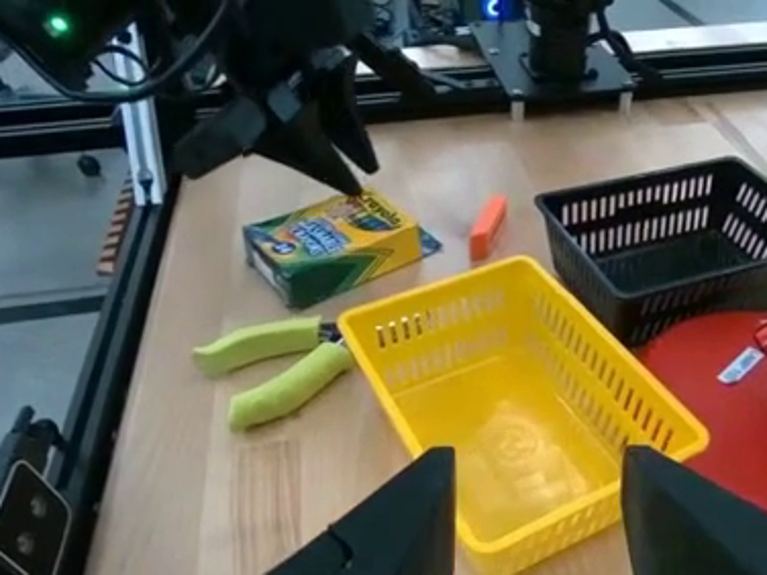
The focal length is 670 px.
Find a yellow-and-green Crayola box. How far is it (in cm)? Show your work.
Pixel: (345, 241)
Endpoints: (260, 271), (415, 222)
Apparent span = √((415 − 260)² + (271 − 222)²) = 163 px
True span ≈ 10.5 cm
Distance = focal length × true span / apparent span = 670 × 10.5 / 163 = 43.2 cm
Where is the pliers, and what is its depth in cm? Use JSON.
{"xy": [258, 343], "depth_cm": 38.3}
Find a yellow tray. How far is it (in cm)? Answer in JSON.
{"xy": [502, 376], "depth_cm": 37.5}
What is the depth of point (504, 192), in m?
0.523
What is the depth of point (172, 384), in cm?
37.6
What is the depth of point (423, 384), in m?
0.371
